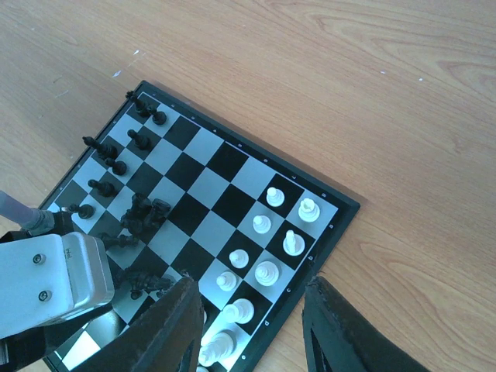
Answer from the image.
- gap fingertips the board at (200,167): 21.9 cm.
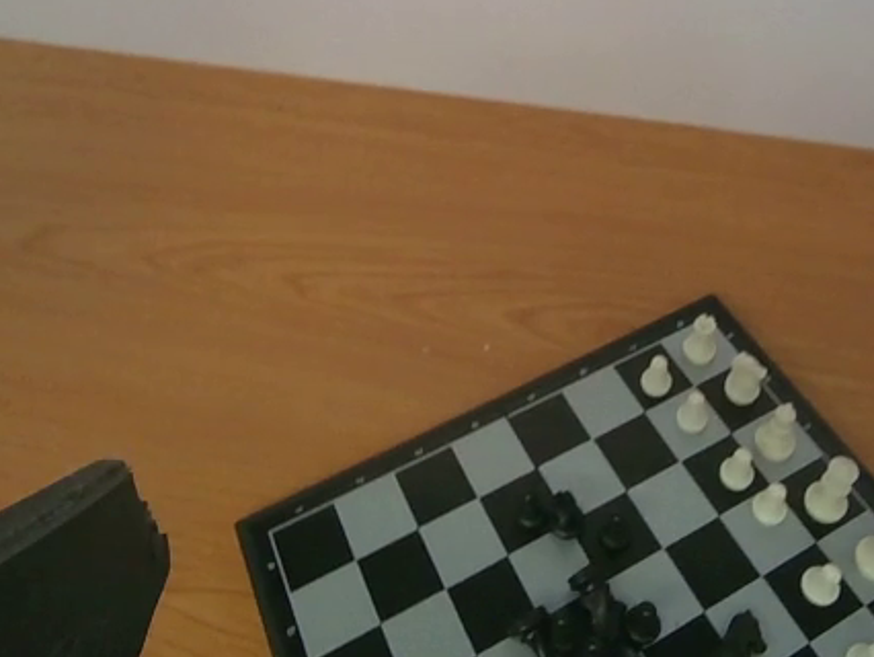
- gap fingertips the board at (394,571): 30.6 cm.
